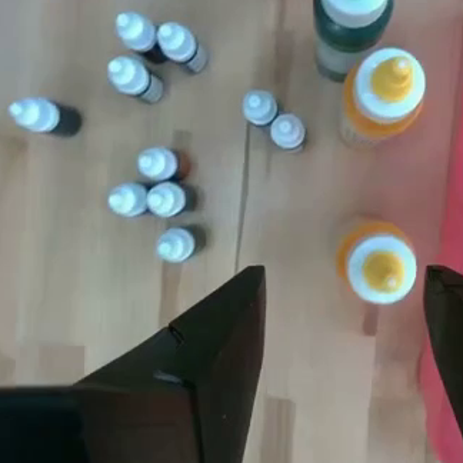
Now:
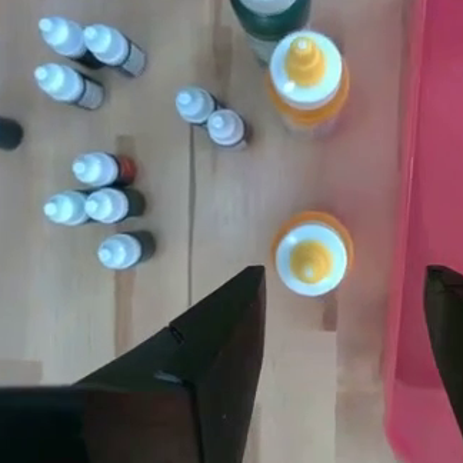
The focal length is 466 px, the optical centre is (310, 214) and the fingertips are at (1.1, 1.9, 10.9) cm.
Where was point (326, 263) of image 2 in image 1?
[400, 274]
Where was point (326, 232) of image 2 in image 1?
[398, 244]
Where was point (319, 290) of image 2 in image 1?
[390, 299]
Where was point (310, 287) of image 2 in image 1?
[384, 296]
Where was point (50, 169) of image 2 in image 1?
[106, 159]
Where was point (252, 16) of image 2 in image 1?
[335, 28]
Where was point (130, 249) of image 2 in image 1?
[187, 243]
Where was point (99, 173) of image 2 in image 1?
[162, 168]
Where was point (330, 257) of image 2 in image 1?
[402, 268]
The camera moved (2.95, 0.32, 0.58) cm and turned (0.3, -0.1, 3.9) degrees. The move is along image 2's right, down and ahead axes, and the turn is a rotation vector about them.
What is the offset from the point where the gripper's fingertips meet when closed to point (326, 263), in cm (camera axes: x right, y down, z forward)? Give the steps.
Same point in image 1: (400, 274)
Lens distortion: small
Without the rotation = (400, 274) rotated by (-0.3, 0.1, -3.9) degrees = (405, 270)
Shift in x = 405 - 326 = 79 px
Pixels from centre = 405 - 310 = 95 px
Depth = (focal length · move right - pixels from centre · move ahead) / shift = (466 · 2.95 - 95 · 0.58) / 79 = (1374.7 - 55.1) / 79 = 1319.6 / 79 = 16.7 cm
Right of the camera = (x - centre x) · depth / focal length = (326 - 310) · 16.7 / 466 = 0.6 cm
Down from the camera = (y - centre y) · depth / focal length = (263 - 214) · 16.7 / 466 = 1.8 cm
Offset = (right, down, depth) - fingertips = (0.6, 1.8, 16.7) - (1.1, 1.9, 10.9) = (-0.5, -0.1, 5.8) cm
Would closing now pinch that exact spot? no
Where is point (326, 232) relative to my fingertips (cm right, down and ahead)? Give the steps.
Same point in image 1: (398, 244)
Lens distortion: small
Without the rotation = (398, 244) rotated by (-0.3, 0.1, -3.9) degrees = (401, 240)
Shift in x = 401 - 326 = 75 px
Pixels from centre = 401 - 310 = 91 px
Depth = (focal length · move right - pixels from centre · move ahead) / shift = (466 · 2.95 - 91 · 0.58) / 75 = (1374.7 - 52.78) / 75 = 1321.92 / 75 = 17.6 cm
Right of the camera = (x - centre x) · depth / focal length = (326 - 310) · 17.6 / 466 = 0.6 cm
Down from the camera = (y - centre y) · depth / focal length = (232 - 214) · 17.6 / 466 = 0.7 cm
Offset = (right, down, depth) - fingertips = (0.6, 0.7, 17.6) - (1.1, 1.9, 10.9) = (-0.5, -1.2, 6.7) cm
Would closing now pinch that exact spot? no
